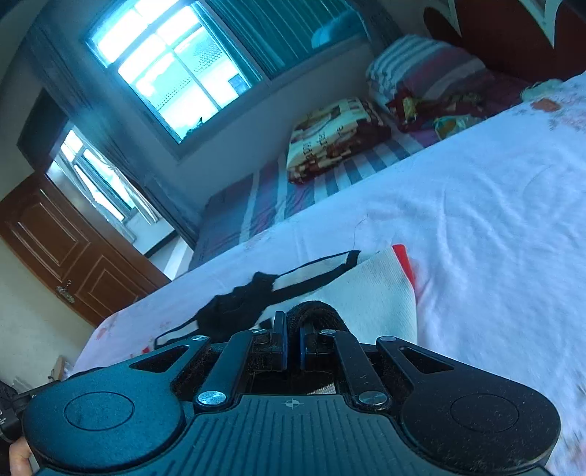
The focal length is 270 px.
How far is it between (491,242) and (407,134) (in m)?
0.909

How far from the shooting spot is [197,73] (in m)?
1.469

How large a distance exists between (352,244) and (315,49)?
1650 millimetres

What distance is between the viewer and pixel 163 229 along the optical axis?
3.421 m

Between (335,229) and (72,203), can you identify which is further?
(72,203)

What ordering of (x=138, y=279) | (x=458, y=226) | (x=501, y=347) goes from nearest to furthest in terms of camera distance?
1. (x=501, y=347)
2. (x=458, y=226)
3. (x=138, y=279)

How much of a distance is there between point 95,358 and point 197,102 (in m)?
1.675

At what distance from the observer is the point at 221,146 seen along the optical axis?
1.671 metres

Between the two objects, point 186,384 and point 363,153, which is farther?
point 363,153

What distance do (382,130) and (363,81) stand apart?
66.7 centimetres

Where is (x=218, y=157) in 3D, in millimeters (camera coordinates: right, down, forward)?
(-511, -638, 1718)

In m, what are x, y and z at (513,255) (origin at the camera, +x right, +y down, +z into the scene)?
(0.222, 0.003, 0.210)

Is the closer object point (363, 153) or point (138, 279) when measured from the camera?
point (363, 153)

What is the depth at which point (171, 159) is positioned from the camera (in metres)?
1.717

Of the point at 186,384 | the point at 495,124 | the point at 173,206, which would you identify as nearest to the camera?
the point at 186,384

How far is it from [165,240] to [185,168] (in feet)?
6.570

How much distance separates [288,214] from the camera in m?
1.106

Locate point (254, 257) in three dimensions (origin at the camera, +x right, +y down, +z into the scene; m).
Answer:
(-0.071, 0.009, 0.483)

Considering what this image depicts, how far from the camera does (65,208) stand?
1.794 metres

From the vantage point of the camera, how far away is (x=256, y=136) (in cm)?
163.4

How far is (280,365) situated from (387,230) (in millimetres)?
291

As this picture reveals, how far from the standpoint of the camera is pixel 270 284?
38.9 cm

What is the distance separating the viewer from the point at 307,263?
37.7 centimetres
